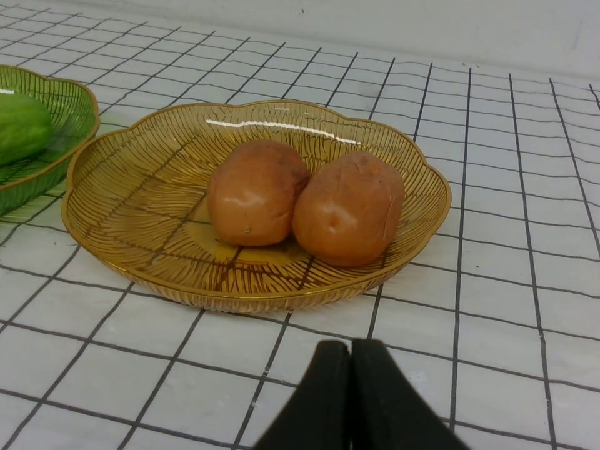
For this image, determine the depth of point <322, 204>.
0.333m
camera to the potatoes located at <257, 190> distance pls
0.348m
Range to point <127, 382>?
0.290m
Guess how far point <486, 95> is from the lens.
0.654m
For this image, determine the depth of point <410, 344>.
0.317m
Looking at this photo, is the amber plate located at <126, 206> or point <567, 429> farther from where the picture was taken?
the amber plate located at <126, 206>
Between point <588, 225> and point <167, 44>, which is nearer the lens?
point <588, 225>
